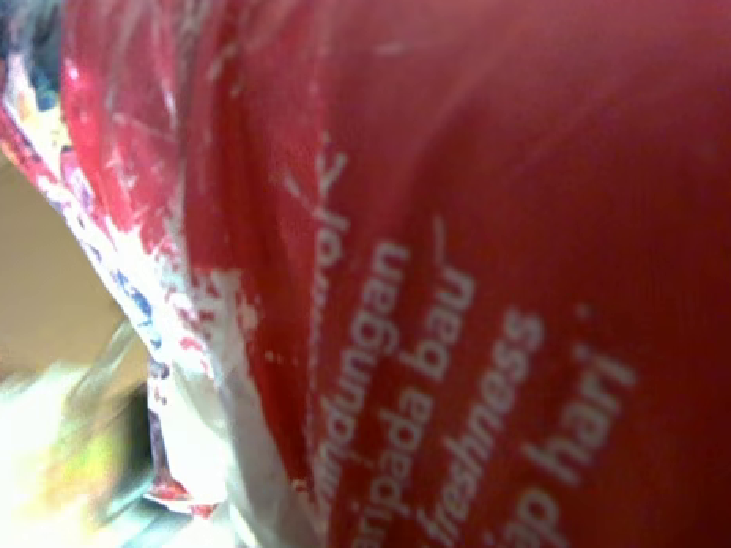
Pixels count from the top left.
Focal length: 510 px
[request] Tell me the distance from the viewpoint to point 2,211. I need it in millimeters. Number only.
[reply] 784
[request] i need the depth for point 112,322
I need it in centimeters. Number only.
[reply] 83.6
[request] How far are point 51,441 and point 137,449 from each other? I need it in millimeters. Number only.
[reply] 710
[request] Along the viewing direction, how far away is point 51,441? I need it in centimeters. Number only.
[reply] 83.5
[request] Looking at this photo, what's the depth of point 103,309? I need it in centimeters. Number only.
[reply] 83.1
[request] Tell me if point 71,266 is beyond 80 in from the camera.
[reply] no
